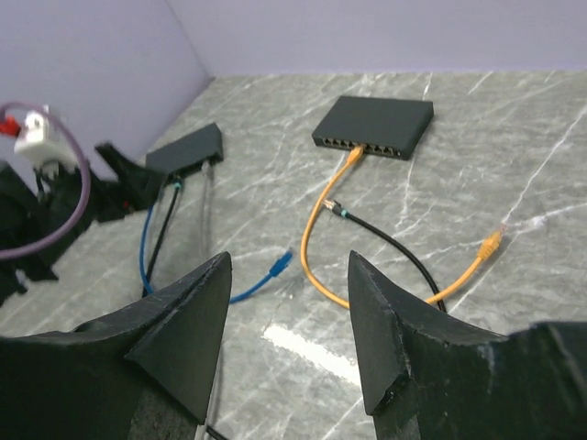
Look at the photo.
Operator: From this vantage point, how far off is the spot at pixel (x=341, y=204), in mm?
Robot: 496 mm
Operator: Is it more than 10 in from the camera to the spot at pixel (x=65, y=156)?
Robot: yes
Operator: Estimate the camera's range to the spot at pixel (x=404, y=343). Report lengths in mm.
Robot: 69 mm
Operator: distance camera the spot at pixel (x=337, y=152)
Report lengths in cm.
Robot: 56.4 cm
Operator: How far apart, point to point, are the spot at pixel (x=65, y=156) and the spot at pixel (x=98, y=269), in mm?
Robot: 247 mm
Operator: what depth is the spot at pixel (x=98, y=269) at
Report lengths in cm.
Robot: 59.7 cm
